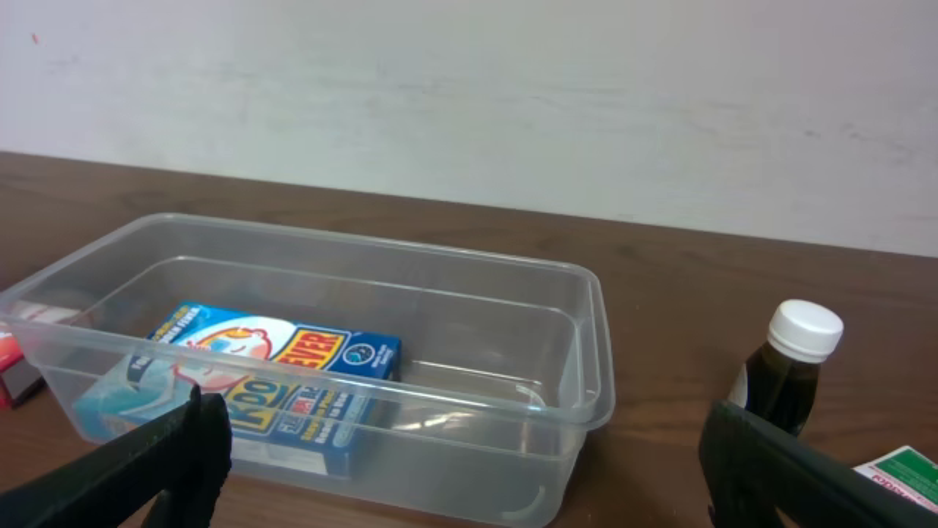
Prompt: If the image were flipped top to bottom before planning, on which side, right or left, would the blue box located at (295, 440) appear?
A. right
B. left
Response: B.

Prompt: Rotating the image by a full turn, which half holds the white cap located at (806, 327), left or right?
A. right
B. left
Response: A.

